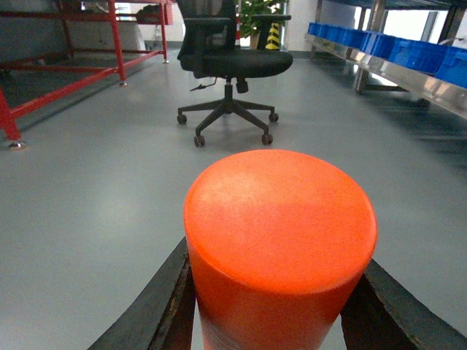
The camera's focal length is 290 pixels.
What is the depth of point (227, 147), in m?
1.53
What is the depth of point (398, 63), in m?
1.72
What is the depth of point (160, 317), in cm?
6.2
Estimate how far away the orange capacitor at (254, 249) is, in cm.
6.2
